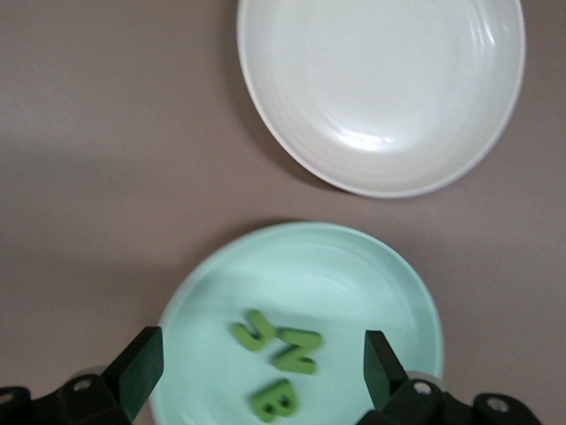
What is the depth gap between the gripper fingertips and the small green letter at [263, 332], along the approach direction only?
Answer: Around 69 mm
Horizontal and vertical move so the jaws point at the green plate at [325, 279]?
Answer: 38 mm to the right; 10 mm up
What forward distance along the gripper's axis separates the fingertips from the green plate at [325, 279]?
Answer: Around 82 mm
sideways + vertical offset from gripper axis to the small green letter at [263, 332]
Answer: 5 mm to the left; 24 mm down
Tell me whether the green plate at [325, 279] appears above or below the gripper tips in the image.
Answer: Above
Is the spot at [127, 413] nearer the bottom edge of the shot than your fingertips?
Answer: Yes
